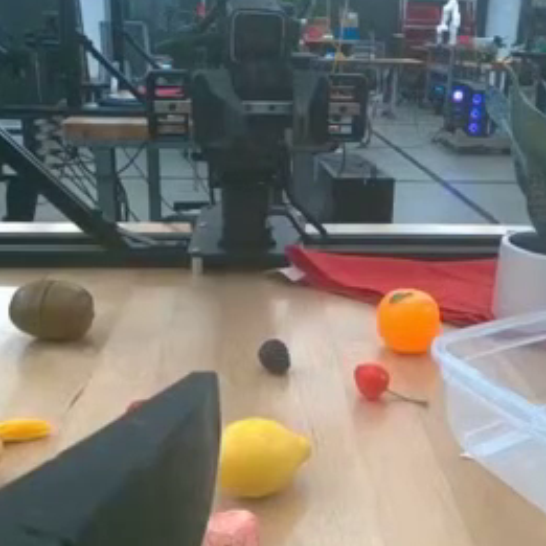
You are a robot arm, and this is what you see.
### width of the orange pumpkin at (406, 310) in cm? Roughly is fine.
Approx. 5 cm

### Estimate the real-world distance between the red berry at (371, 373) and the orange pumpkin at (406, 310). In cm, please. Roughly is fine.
Approx. 8 cm

